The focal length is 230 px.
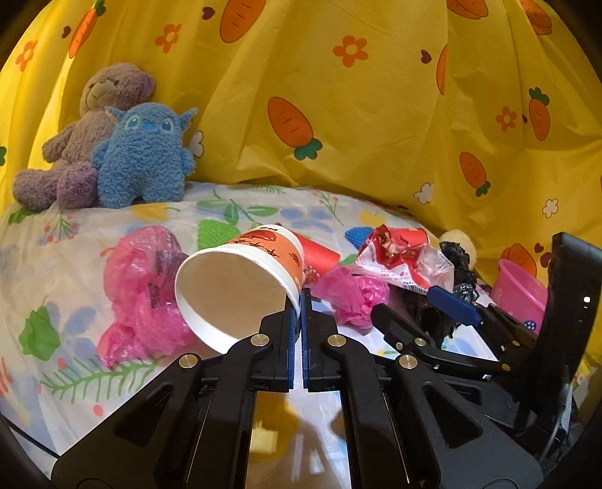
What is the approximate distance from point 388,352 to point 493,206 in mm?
710

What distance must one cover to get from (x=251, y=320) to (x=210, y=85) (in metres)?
0.450

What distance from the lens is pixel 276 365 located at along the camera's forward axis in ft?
0.232

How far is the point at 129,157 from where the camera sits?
0.275m

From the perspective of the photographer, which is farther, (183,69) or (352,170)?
(352,170)

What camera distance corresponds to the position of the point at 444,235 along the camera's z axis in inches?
21.93

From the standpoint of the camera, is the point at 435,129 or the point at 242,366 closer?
the point at 242,366

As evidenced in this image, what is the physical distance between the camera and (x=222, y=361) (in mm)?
74

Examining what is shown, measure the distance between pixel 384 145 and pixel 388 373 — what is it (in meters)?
0.468

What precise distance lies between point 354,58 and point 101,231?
563 mm

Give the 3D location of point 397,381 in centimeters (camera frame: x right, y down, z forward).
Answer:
(3.3, 4.7, 6.0)

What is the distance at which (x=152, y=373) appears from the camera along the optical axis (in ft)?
0.419

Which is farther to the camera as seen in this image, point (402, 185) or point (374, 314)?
point (402, 185)

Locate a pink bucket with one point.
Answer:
(521, 286)

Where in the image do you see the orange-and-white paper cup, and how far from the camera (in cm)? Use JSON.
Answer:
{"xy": [240, 286], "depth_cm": 14.6}

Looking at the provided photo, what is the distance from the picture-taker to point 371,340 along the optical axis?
8.54 inches

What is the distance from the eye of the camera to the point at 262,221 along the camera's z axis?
38.0cm

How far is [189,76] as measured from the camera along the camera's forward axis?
0.335 meters

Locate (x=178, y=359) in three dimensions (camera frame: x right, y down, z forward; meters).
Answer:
(-0.042, 0.042, 0.065)
